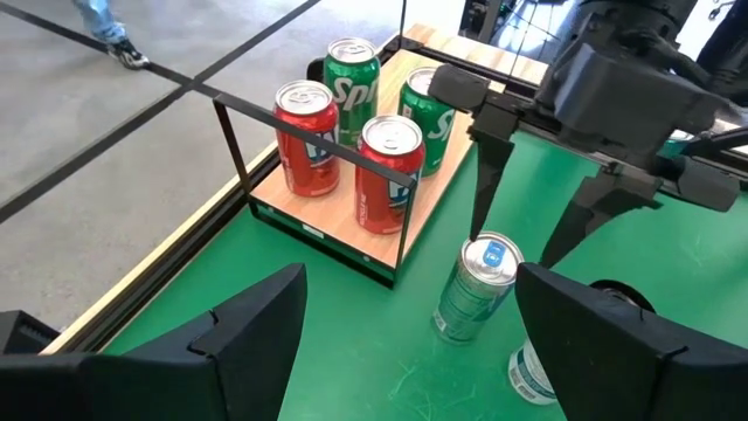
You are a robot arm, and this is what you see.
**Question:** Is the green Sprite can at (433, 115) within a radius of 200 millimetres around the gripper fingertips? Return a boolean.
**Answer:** false

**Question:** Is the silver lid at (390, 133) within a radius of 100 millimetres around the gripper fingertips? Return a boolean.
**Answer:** false

